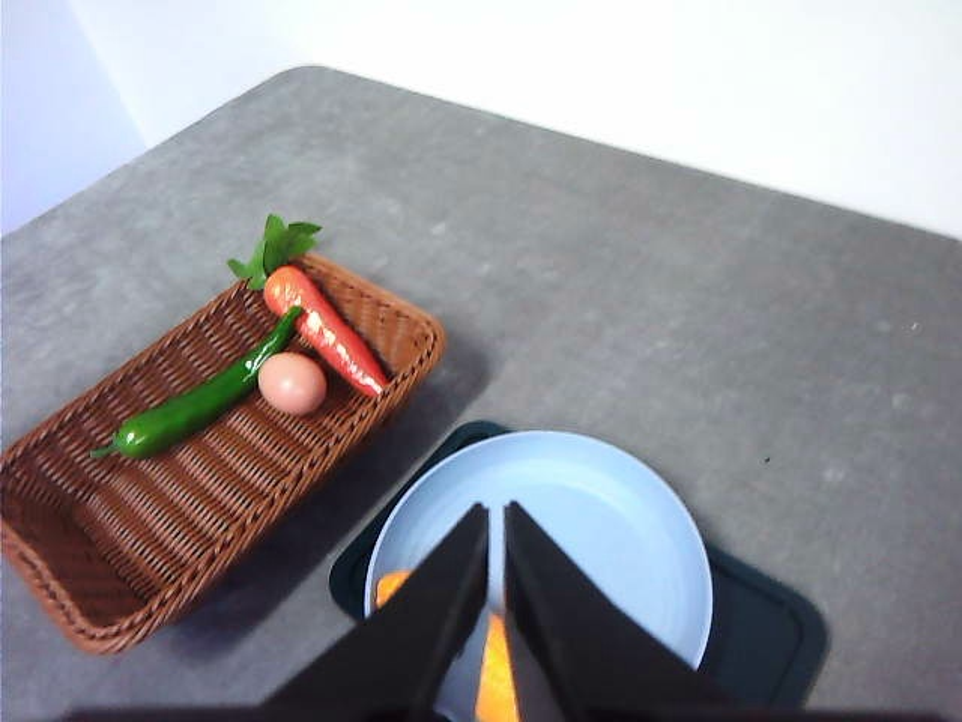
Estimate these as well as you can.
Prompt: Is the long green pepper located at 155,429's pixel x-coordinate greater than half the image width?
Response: no

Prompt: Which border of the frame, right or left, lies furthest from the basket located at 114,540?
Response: right

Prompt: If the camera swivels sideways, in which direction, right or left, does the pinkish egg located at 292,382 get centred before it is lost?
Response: left

